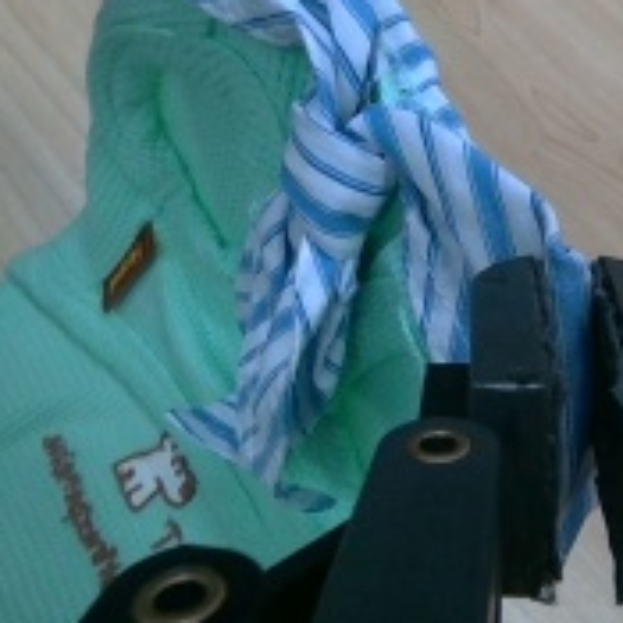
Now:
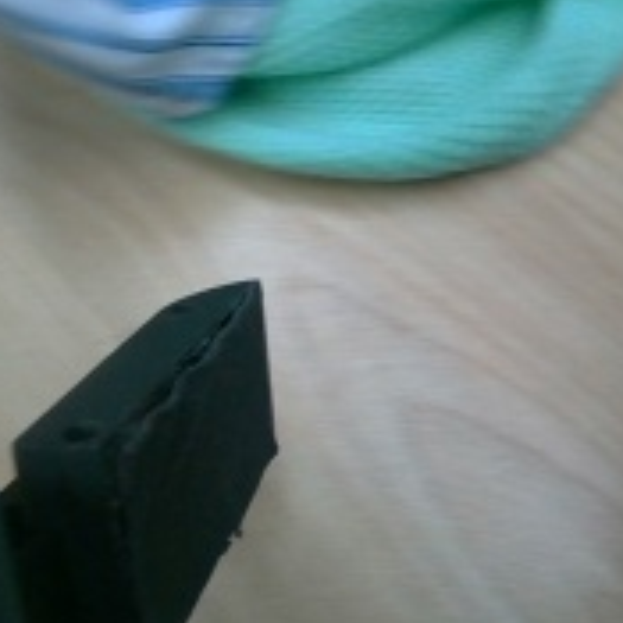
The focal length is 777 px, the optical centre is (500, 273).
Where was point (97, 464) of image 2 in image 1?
on the gripper
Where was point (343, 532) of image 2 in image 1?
out of view
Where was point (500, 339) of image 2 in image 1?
out of view
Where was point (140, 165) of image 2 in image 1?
out of view
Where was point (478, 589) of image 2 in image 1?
out of view
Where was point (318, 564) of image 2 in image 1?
out of view
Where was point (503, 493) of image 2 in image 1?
out of view
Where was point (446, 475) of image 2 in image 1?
out of view
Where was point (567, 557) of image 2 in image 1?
out of view
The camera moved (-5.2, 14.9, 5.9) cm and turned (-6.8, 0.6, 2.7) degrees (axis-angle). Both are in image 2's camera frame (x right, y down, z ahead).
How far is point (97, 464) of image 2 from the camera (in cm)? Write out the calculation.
In image 1: it moves with the camera, so can't triangulate
Depth by eye ~ 6.0 cm
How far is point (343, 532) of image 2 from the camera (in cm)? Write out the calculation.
In image 1: out of view, so can't triangulate
Depth by eye ~ 11.4 cm
